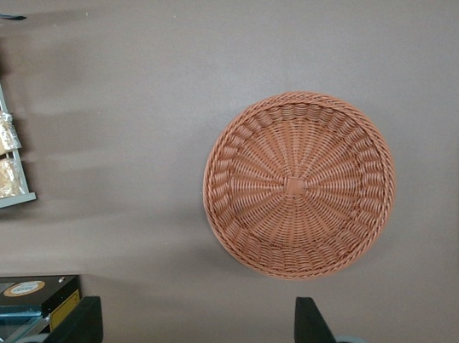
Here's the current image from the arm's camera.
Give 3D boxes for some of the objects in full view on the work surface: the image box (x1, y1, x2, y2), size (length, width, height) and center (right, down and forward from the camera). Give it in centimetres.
- round wicker basket: [203, 92, 395, 279]; [28.3, 28.2, 5.7]; [10.6, 2.6, 53.7] cm

